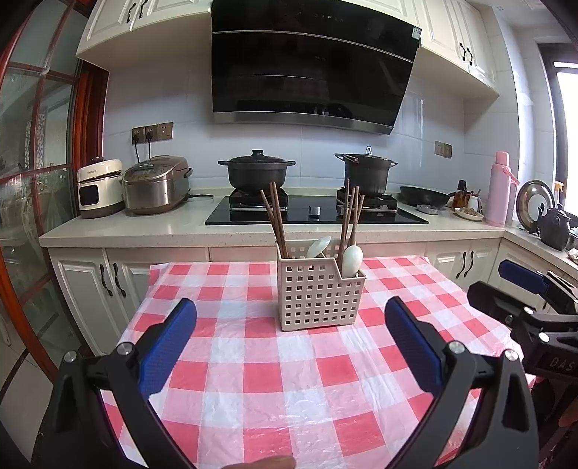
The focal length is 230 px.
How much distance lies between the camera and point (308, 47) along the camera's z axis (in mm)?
712

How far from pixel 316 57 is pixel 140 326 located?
1090 millimetres

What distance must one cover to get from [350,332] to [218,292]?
0.990 feet

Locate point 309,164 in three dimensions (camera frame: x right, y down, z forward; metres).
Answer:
(0.109, -0.370, 1.162)

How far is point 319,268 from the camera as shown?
0.348m

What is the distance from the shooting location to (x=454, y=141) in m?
1.200

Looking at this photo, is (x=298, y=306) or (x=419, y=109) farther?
(x=419, y=109)

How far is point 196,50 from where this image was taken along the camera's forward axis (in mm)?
849

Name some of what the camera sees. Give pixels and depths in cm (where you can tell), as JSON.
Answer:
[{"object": "pink flask", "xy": [501, 188]}, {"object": "range hood", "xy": [310, 63], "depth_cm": 77.1}, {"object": "rice cooker", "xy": [156, 185], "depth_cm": 73.6}, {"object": "beige perforated utensil basket", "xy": [316, 294], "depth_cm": 36.7}, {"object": "red-and-white checked table", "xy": [254, 378], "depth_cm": 28.6}, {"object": "kitchen counter", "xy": [143, 223], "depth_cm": 67.3}]

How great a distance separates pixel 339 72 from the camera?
809 millimetres

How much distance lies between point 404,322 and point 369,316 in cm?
37.7

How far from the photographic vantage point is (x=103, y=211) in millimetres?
741

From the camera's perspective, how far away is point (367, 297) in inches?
19.29

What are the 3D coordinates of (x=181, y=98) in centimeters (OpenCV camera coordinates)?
(-55.9, -70.8, 94.3)

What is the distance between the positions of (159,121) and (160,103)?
0.110 meters

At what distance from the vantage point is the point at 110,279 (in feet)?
2.000

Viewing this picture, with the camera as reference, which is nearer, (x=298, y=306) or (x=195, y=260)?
(x=298, y=306)
